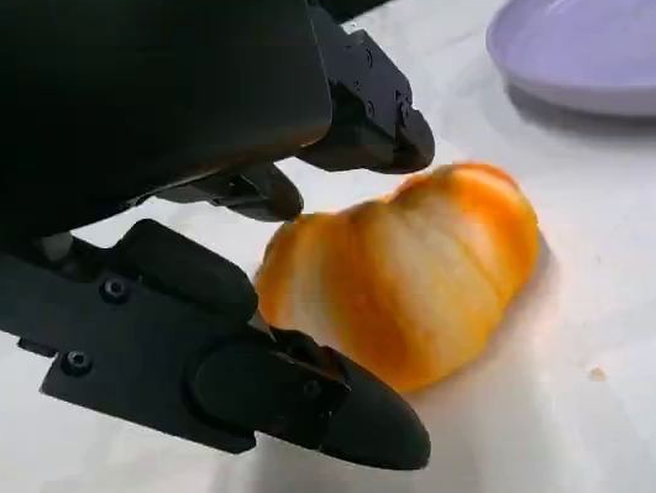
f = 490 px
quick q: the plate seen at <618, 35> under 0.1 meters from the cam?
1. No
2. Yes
1
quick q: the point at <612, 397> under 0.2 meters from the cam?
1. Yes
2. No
1
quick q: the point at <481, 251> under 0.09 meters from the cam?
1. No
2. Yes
1
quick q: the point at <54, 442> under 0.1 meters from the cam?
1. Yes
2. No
2
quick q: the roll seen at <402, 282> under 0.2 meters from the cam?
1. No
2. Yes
2
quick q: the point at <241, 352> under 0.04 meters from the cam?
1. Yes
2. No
2
